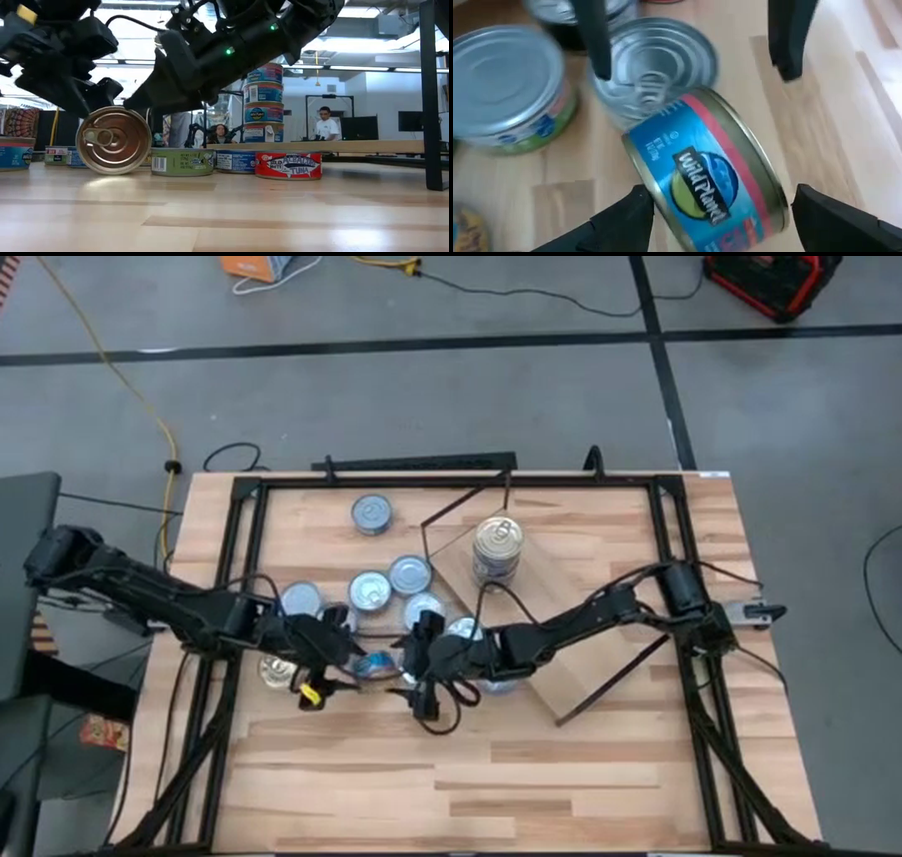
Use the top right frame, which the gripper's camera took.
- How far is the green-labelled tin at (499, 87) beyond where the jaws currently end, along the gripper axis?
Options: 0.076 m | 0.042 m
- 0.076 m
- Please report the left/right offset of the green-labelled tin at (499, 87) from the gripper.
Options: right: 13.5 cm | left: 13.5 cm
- left: 13.5 cm
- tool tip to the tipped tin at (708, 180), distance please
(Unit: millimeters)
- 14 mm
